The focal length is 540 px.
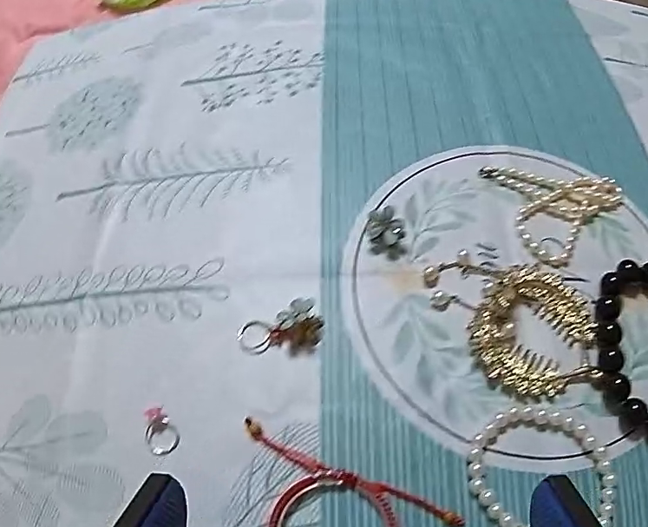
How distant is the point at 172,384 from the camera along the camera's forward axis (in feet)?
0.847

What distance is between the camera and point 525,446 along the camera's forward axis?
0.751 feet

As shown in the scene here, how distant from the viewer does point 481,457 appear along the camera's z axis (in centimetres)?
22.5

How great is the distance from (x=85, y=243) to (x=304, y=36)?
0.235 m

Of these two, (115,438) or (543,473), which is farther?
(115,438)

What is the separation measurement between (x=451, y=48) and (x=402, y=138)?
117 millimetres

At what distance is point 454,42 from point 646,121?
162mm

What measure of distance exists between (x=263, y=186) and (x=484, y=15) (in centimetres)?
26.5

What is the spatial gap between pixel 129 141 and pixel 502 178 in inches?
9.92

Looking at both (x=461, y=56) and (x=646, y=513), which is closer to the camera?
(x=646, y=513)

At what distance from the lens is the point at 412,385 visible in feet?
0.819

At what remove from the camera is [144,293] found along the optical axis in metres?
0.288

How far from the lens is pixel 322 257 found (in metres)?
0.292

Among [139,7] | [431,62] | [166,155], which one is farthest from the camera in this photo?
[139,7]

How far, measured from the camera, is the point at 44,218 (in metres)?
0.327

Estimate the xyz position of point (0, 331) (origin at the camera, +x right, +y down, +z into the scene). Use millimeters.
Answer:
(-199, 34, 283)

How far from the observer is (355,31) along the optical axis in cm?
40.9

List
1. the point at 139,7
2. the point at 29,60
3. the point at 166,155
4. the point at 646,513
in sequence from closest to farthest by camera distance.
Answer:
the point at 646,513, the point at 166,155, the point at 29,60, the point at 139,7

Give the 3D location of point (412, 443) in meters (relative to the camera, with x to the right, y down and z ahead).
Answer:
(0.041, 0.083, 0.235)

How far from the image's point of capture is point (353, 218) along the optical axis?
30.5 cm

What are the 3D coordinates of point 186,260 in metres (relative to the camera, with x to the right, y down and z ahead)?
(-0.078, -0.003, 0.297)

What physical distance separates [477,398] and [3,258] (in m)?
0.306

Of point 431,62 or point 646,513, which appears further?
point 431,62
